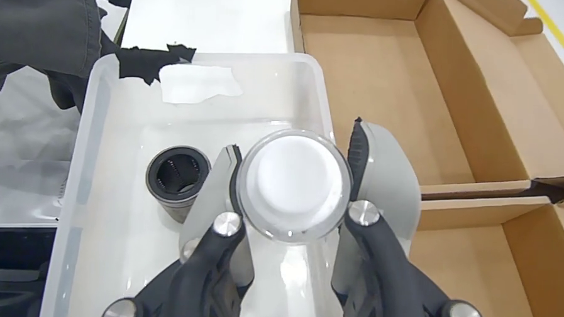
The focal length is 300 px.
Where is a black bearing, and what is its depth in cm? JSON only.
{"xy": [179, 181], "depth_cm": 29.0}
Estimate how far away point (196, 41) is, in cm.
40.7
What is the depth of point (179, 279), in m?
0.072
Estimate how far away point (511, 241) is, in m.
0.321
